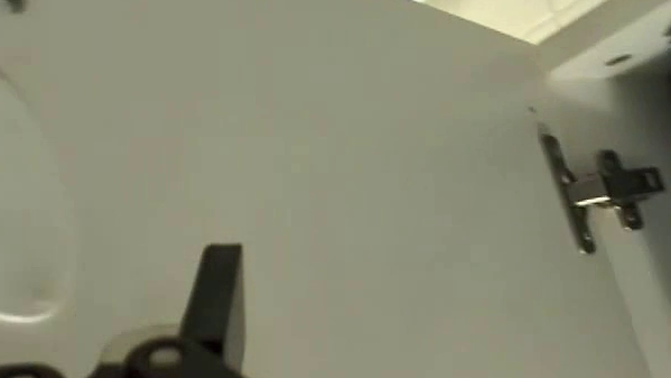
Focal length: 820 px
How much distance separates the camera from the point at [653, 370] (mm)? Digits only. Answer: 420
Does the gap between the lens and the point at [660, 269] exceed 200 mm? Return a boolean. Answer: True
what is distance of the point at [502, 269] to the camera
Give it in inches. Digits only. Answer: 14.2
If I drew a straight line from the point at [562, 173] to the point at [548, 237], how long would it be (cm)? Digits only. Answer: 4.5
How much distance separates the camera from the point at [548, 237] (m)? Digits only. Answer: 0.397
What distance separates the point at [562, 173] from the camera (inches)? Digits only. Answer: 16.7
